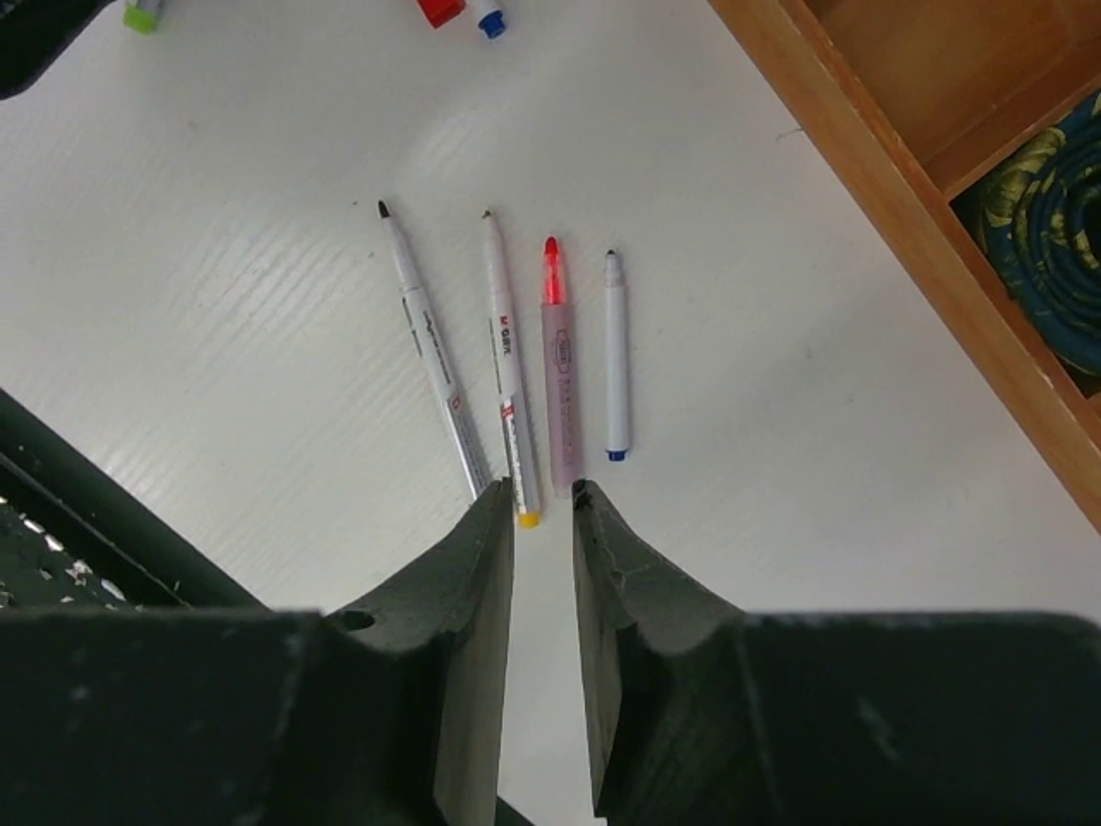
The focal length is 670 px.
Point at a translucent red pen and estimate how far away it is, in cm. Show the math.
Location: (559, 369)
Edges: (551, 238), (568, 495)
Apparent size = sqrt((568 - 551)^2 + (495 - 238)^2) = 258 px
Real size: about 10.3 cm
Depth = focal length * real size / apparent size = 670 * 10.3 / 258 = 26.7 cm
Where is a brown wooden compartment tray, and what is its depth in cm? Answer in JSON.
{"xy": [916, 93], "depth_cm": 23.6}
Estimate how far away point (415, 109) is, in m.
0.25
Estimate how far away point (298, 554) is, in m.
0.30
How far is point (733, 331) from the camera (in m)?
0.26
